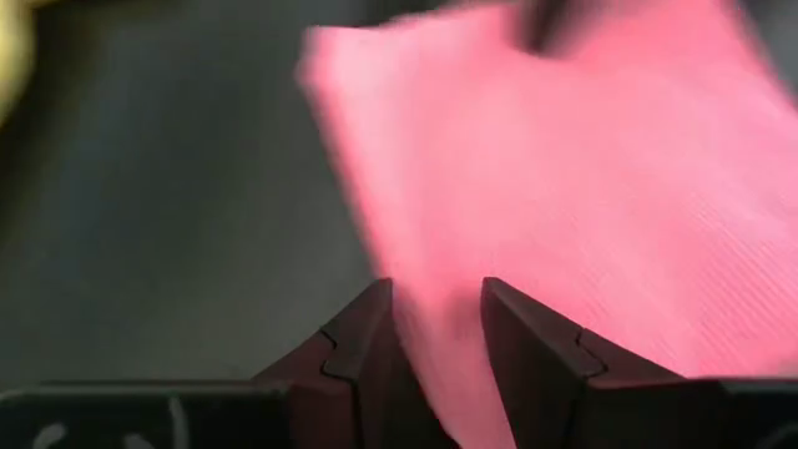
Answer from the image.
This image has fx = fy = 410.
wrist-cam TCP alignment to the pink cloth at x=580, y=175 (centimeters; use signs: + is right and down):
+4.4, -2.8
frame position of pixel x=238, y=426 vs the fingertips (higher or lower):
lower
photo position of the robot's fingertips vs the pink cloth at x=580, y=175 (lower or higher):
lower
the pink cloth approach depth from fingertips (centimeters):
2.5
